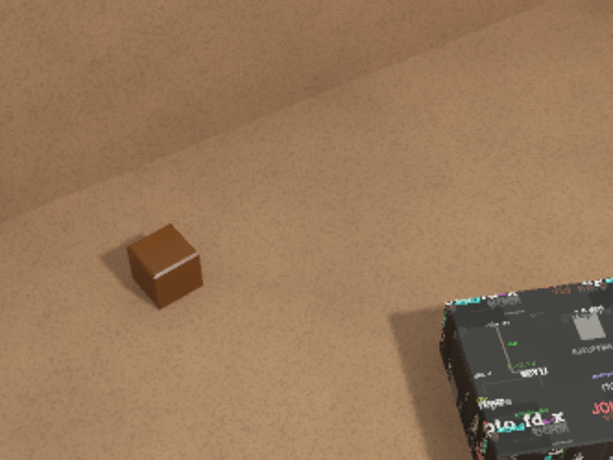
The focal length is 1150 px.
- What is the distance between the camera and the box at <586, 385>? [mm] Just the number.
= 400
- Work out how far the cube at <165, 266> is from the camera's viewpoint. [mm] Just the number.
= 450
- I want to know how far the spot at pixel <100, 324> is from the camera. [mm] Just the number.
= 458
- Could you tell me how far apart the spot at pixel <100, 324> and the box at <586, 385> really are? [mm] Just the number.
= 189
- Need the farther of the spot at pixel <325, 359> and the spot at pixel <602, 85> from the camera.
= spot at pixel <602, 85>
